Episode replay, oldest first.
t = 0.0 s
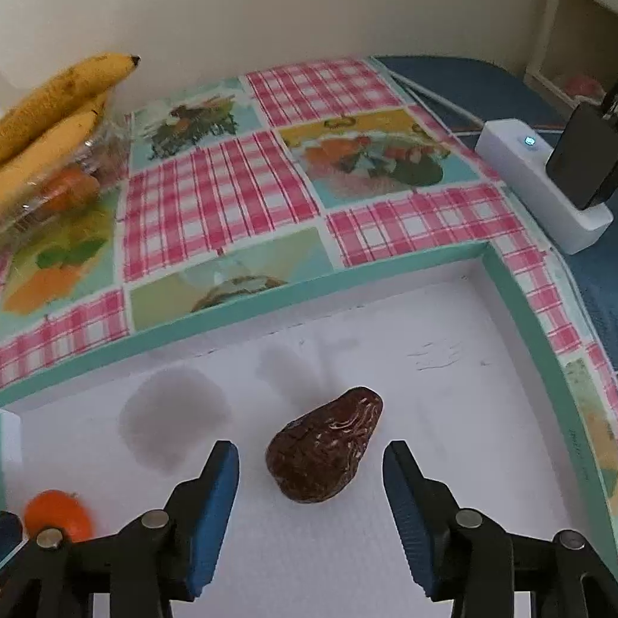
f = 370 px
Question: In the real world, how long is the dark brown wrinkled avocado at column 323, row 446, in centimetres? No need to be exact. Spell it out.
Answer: five centimetres

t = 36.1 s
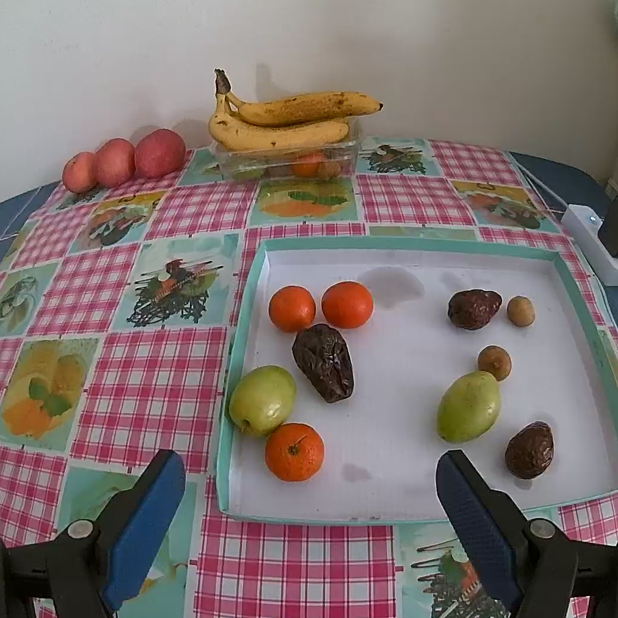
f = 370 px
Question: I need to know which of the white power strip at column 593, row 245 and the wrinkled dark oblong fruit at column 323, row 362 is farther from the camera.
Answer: the white power strip

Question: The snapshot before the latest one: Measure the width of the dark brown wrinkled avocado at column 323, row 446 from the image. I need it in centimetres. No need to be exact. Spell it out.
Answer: three centimetres

